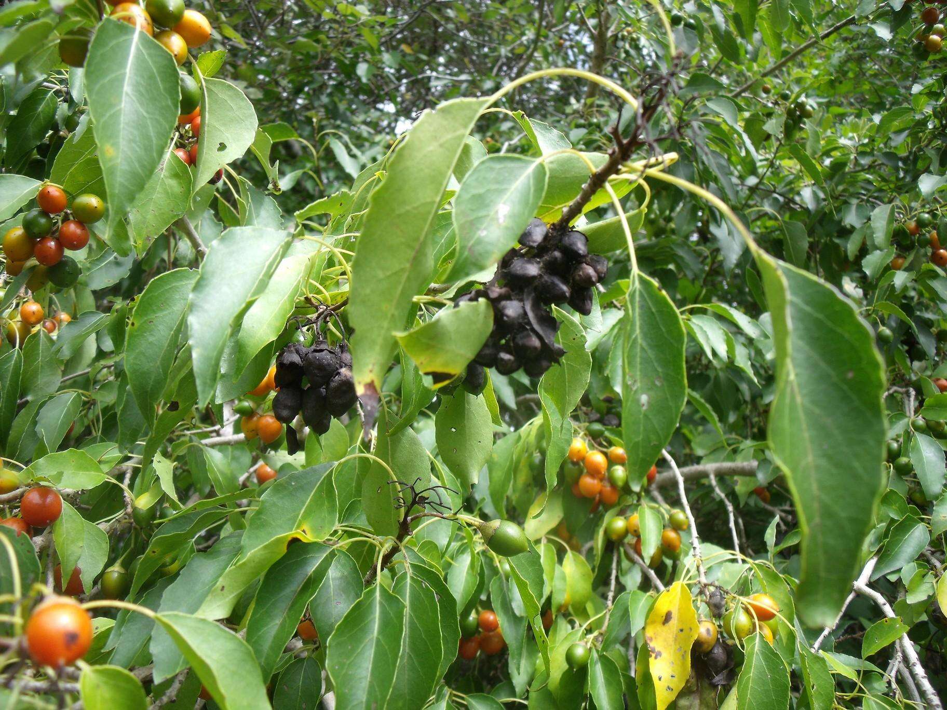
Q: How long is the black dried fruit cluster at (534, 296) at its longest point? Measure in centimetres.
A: 4.7
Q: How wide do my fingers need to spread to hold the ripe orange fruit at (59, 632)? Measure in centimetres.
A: 1.3
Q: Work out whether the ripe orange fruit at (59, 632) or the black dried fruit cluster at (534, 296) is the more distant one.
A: black dried fruit cluster
